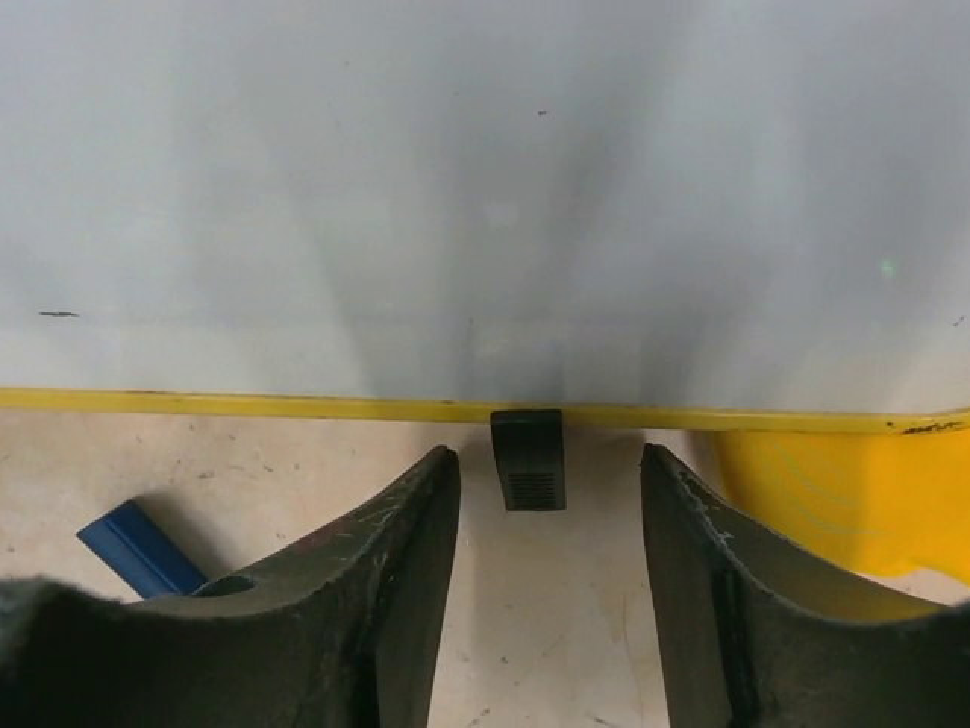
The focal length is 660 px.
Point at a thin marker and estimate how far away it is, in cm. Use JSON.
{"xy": [138, 549], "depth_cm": 14.7}
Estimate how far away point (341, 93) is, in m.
0.073
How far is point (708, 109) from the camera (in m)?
0.074
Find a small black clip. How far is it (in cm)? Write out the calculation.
Position in the image: (528, 458)
Edges: (496, 462), (564, 459)
Apparent span = √((564 - 496)² + (462 - 459)²) = 68 px
Real span ≈ 1.3 cm
Depth = focal length · real span / apparent span = 660 · 1.3 / 68 = 12.6 cm
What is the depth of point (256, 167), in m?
0.082
